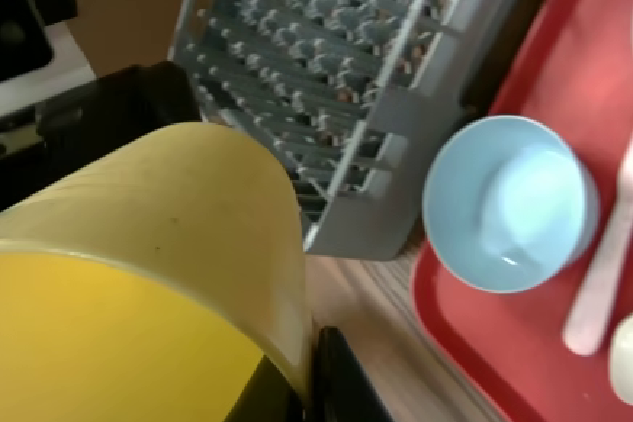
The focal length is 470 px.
the bowl located at <508, 192> measured width: 5 in
